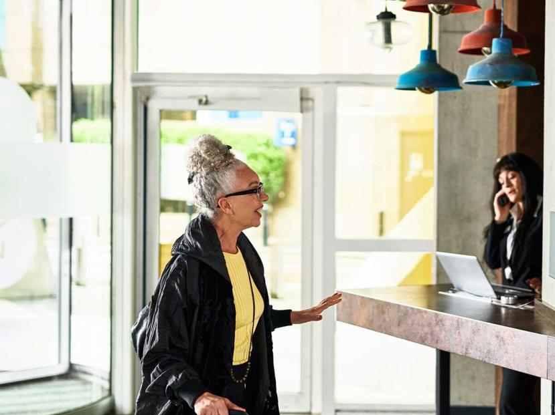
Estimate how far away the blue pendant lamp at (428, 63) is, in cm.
434.8
